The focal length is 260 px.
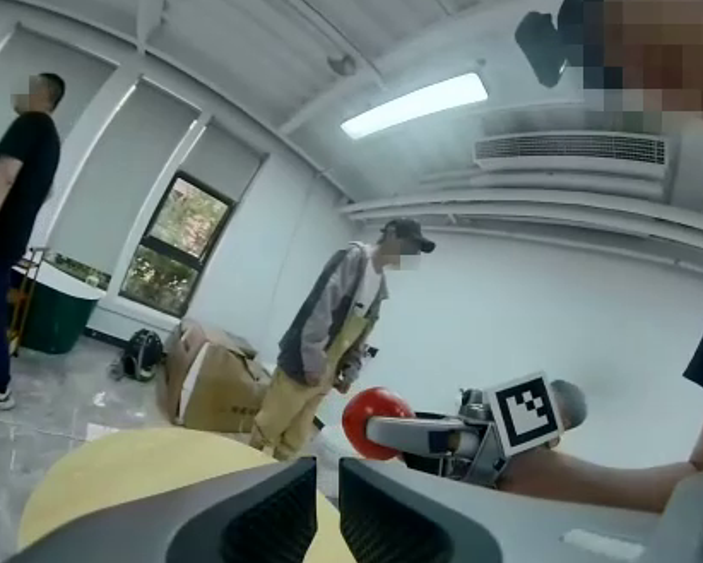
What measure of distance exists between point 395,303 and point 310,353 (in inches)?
68.54

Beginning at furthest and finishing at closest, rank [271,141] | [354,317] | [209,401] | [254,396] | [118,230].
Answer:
[271,141] → [118,230] → [254,396] → [209,401] → [354,317]

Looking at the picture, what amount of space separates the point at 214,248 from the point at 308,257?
113.8cm

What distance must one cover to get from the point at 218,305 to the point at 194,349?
122.1 cm

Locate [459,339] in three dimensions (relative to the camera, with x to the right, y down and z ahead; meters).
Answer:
(0.922, 0.468, 2.084)

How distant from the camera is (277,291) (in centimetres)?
304.2

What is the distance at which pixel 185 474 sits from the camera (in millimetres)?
343

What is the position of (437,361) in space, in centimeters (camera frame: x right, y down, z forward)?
(75.0, 67.2, 210.6)

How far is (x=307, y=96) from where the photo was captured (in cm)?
222.0

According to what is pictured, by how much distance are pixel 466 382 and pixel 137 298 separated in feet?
10.80

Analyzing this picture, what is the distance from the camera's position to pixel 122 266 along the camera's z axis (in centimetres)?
202.3

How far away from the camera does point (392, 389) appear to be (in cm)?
222.5

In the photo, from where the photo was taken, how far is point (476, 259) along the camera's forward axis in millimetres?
2350

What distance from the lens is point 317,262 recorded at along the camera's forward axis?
3.34m

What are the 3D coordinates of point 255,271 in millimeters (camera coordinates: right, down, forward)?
(-1099, -142, 2883)

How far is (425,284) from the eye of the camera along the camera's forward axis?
258.1cm

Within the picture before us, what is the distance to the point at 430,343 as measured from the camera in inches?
88.06

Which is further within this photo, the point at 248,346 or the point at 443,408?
the point at 248,346

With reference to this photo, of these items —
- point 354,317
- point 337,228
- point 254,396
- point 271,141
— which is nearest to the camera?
point 354,317

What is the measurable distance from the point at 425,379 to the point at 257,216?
2460 millimetres

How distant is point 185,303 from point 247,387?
1.54 metres

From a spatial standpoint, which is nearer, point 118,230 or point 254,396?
point 254,396
